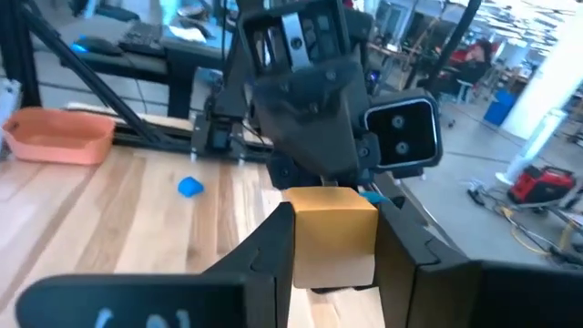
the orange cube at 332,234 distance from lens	0.10 metres.
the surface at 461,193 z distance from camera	3.25 metres.
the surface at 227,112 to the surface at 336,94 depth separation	0.47 metres.
